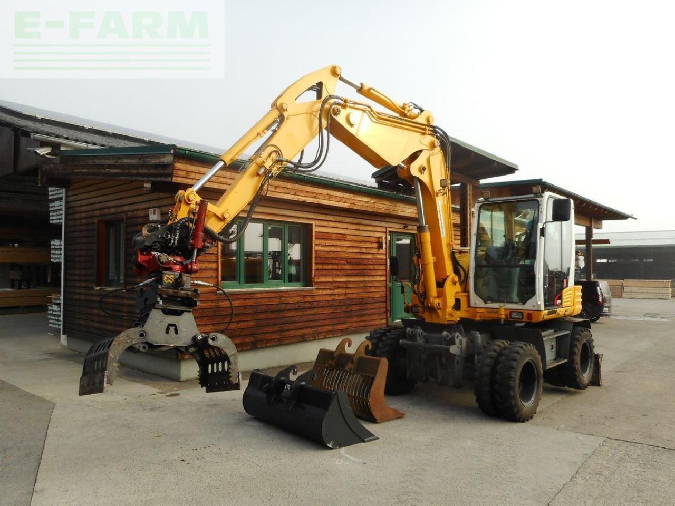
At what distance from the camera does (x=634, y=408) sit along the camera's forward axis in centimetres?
613

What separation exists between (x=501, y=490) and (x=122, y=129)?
15818mm

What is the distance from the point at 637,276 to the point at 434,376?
3376cm

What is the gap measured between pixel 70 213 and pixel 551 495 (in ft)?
31.1

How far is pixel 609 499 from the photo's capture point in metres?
3.67

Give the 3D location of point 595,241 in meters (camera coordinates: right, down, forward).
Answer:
(9.63, -0.42, 19.16)

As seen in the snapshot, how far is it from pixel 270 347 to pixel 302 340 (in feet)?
2.34

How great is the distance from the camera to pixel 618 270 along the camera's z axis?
34.6 meters

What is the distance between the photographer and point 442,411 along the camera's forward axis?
6.02 m

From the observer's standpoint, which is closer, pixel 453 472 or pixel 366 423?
pixel 453 472

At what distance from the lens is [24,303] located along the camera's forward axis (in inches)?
593

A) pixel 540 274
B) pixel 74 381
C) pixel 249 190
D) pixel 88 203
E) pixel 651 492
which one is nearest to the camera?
pixel 651 492

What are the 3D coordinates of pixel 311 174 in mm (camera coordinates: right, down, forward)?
(-494, -1483, 9703)

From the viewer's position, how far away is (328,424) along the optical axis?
15.2 ft

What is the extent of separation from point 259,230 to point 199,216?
4.36 meters

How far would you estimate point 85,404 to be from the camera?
6.13 metres

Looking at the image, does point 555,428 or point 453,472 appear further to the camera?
point 555,428

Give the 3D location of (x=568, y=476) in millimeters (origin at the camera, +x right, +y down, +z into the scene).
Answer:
(1839, 1780, 4086)

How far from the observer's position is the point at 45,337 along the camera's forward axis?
11.1 metres

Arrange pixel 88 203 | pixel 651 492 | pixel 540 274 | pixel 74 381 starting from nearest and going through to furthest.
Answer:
pixel 651 492 < pixel 540 274 < pixel 74 381 < pixel 88 203

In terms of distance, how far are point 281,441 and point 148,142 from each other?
32.6 ft

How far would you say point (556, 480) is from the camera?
4.00m

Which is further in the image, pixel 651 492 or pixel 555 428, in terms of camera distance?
pixel 555 428
